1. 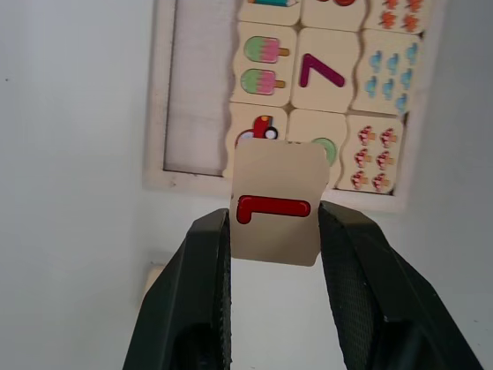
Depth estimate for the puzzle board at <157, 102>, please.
0.159 meters.
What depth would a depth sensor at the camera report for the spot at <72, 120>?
0.161 meters.
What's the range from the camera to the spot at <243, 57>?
0.155 meters.
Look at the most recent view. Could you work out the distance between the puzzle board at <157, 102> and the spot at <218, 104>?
0.028 meters.
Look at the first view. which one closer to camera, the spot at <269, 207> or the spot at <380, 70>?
The spot at <269, 207>.
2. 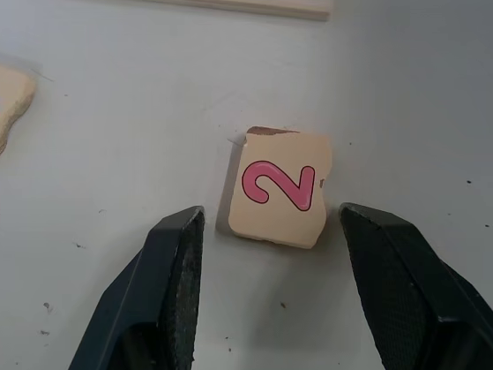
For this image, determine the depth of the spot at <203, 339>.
0.091 meters.
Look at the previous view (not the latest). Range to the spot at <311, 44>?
0.155 meters.
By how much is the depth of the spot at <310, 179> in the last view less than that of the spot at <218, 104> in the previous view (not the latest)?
0.057 meters.
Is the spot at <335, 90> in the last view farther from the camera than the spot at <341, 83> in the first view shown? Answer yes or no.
No.
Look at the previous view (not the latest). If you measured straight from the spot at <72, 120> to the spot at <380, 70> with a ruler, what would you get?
0.145 meters.
